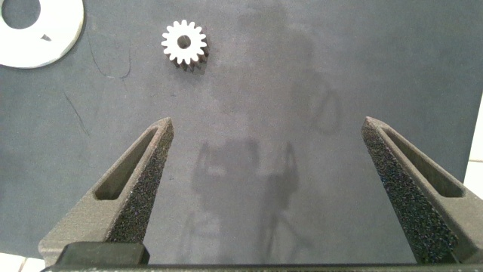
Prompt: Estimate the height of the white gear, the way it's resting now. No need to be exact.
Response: About 0.03 metres.

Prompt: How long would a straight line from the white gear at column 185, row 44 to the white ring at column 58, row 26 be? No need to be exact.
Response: About 0.15 metres.

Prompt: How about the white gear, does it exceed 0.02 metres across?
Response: Yep.

